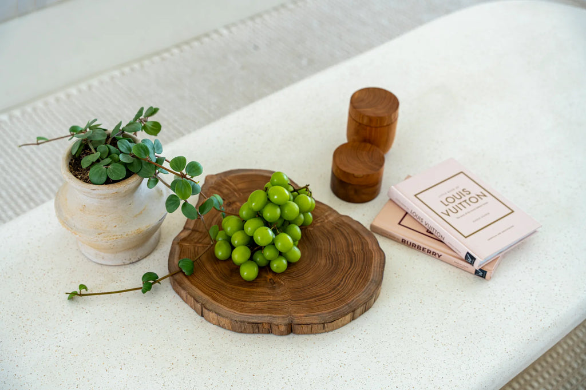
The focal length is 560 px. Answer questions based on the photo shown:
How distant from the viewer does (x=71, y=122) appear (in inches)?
63.3

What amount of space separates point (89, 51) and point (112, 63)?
0.10 metres

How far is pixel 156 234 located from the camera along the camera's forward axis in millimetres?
882

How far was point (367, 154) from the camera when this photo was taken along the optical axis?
3.11 ft

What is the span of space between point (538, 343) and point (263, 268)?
0.40m

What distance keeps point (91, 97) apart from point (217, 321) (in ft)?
3.81

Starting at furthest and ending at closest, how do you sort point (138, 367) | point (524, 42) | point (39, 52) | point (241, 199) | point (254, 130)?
point (39, 52) > point (524, 42) > point (254, 130) > point (241, 199) > point (138, 367)

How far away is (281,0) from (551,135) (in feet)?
4.32

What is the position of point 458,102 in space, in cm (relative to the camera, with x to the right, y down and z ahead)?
(35, -20, 118)

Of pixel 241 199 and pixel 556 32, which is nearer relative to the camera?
pixel 241 199

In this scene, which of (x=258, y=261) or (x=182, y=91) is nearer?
(x=258, y=261)

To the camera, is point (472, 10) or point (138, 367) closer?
point (138, 367)

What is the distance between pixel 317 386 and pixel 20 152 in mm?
1178

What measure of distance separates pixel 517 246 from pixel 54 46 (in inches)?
54.4

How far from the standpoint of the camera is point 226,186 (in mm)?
937

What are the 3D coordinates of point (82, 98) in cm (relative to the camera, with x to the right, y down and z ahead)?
(-64, -29, 169)

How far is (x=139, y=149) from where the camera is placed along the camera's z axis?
2.36 feet

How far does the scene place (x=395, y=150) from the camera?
1.07 metres

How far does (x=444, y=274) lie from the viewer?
86 centimetres

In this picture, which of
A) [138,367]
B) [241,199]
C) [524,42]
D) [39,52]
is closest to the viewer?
[138,367]

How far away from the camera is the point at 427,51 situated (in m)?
1.31

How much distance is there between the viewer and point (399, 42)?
1.35 metres

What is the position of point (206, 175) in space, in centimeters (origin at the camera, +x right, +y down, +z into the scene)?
(-15, -3, 96)
